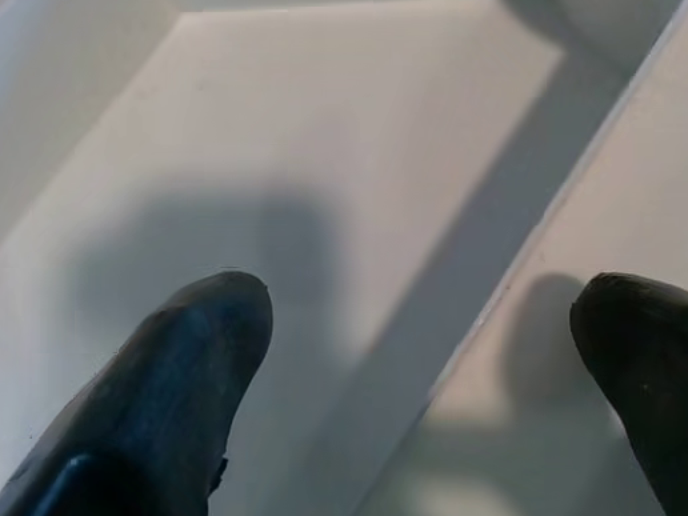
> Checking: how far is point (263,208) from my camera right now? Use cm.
15.8
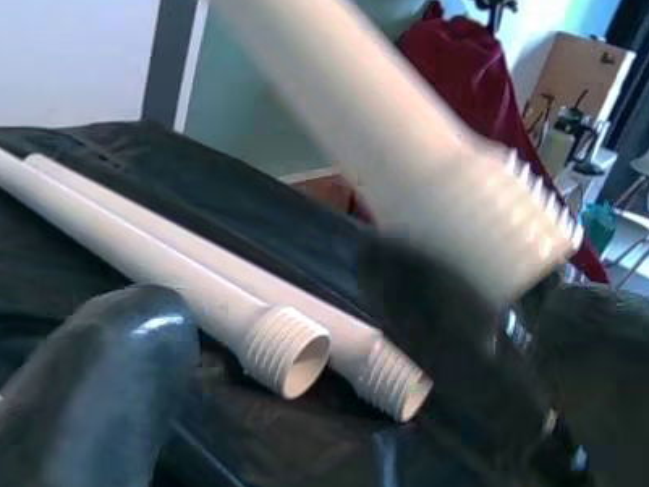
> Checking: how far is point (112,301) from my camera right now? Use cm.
8.3
